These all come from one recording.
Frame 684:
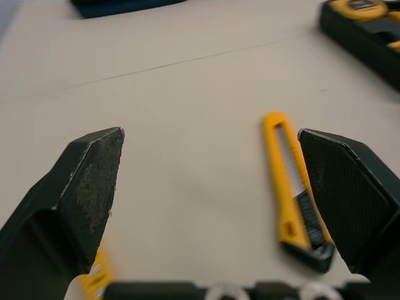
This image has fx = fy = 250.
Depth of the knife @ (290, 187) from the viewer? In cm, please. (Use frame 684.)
19.8
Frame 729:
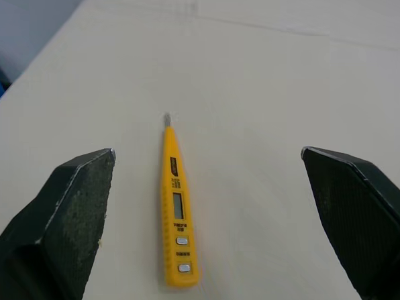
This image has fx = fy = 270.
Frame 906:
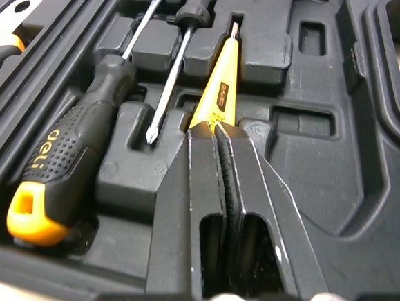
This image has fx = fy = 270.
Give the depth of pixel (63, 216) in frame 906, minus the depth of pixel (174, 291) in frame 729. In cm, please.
-5.2
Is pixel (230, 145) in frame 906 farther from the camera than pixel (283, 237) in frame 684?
no
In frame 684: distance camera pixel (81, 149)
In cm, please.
6.8
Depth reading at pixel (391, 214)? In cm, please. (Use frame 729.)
5.8
